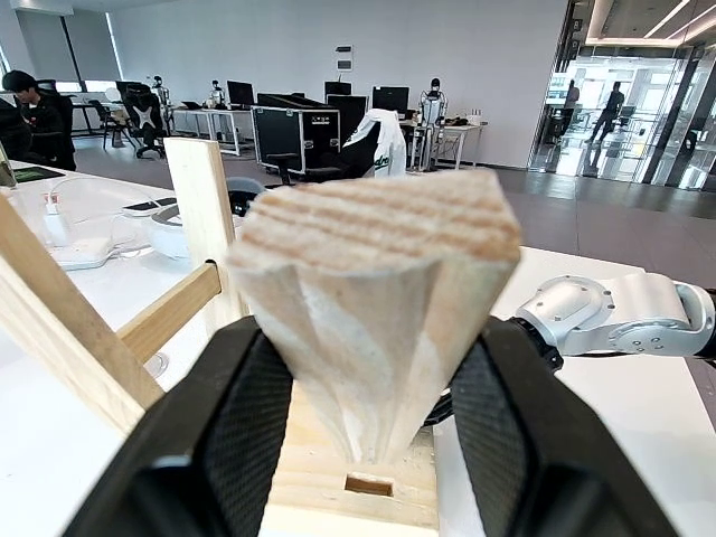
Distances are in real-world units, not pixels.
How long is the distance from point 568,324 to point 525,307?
0.110 ft

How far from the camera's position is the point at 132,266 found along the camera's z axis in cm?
60.8

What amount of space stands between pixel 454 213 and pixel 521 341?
0.030 meters

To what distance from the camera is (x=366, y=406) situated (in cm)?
9.0

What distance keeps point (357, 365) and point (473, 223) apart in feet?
0.127

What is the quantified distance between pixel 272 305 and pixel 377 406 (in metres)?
0.042

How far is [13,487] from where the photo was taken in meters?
0.259

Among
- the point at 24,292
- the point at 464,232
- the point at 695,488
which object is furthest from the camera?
the point at 695,488

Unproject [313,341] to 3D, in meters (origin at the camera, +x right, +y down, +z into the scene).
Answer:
(-0.011, 0.010, 0.072)

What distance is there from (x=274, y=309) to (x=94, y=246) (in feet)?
2.417

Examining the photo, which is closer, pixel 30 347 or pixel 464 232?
pixel 464 232

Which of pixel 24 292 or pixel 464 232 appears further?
pixel 24 292

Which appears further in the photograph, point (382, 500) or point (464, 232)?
point (382, 500)

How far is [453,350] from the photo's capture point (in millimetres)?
71

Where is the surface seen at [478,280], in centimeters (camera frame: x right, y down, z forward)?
(2.0, -0.2, 6.0)

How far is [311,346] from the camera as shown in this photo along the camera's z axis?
2.87 inches

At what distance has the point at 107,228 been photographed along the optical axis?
75.0 centimetres

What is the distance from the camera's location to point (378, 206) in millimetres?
66

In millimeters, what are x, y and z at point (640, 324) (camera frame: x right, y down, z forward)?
(210, 24, 259)

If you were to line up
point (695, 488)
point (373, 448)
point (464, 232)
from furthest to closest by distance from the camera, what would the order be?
1. point (695, 488)
2. point (373, 448)
3. point (464, 232)

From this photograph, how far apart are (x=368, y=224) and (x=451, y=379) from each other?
46 mm

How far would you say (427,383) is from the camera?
8.0 cm

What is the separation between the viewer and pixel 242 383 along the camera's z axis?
0.063m
